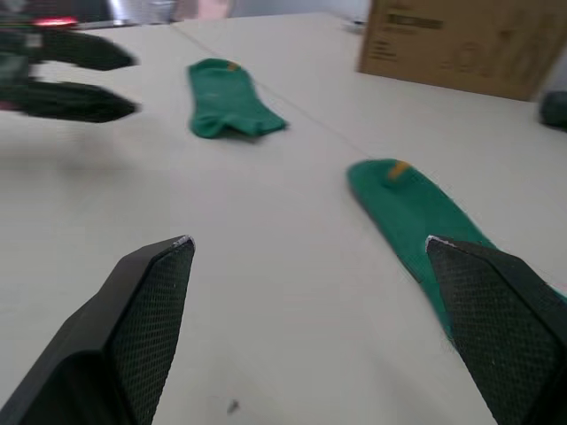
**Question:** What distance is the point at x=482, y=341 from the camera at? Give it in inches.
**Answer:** 3 in

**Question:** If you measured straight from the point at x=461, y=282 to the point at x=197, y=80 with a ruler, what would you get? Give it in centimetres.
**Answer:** 43 cm

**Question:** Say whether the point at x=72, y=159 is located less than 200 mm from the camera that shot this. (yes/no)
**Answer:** No

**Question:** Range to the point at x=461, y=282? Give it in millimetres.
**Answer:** 84 mm

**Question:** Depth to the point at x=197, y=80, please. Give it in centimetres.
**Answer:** 44 cm

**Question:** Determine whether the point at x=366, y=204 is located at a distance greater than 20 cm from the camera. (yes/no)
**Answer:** Yes

